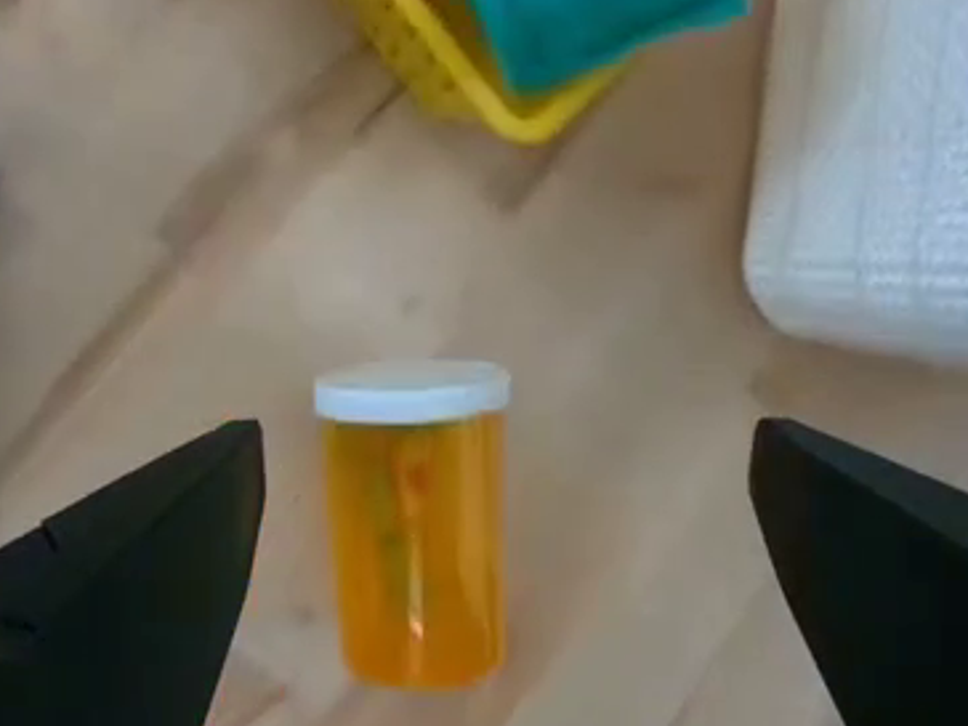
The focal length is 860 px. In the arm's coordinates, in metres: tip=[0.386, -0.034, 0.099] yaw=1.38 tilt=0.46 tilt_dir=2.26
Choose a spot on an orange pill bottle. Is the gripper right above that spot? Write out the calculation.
Orange pill bottle: pixel (413, 530)
Spot straight below the gripper: (381, 395)
Error right in the picture ≈ 0.009 m
Error up in the picture ≈ -0.031 m
Picture right, in the arm's axes = (cos(yaw), sin(yaw)) = (cos(1.38), sin(1.38)) = (0.190, 0.982)
Picture up, in the arm's axes = (-sin(yaw), cos(yaw)) = (-0.982, 0.190)
Move = error right * picture right + error up * picture up = 0.009 * (0.190, 0.982) + (-0.031) * (-0.982, 0.190) = (0.032, 0.003) m
Goal = tip + move = (0.386, -0.034) + (0.032, 0.003) = (0.418, -0.031) m
Distance to move = sqrt(0.032^2 + 0.003^2) = 0.032 m
Lined up (within 0.02 m)? 0.032 >= 0.02, so no
